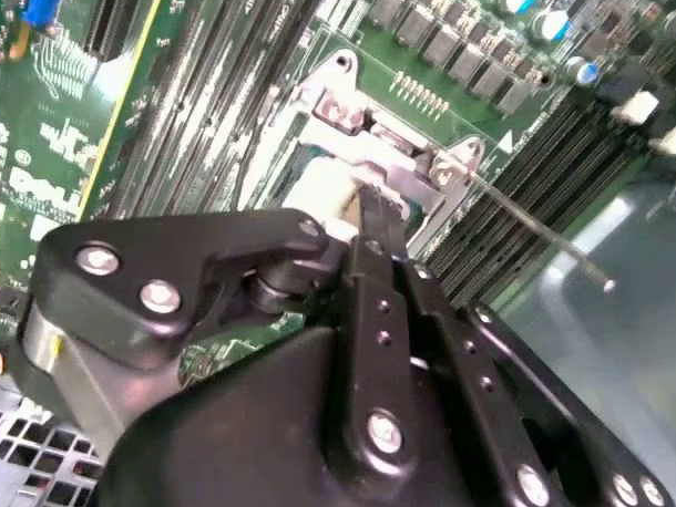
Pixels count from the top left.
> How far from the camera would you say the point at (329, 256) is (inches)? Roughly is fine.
5 inches.
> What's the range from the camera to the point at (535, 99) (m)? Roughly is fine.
0.15 meters.
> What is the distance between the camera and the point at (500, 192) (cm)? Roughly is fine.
17 centimeters.
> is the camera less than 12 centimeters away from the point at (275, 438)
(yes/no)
Yes.
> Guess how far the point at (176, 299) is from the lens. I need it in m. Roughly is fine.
0.07 meters.
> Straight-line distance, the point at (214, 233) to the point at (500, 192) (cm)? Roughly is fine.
12 centimeters.
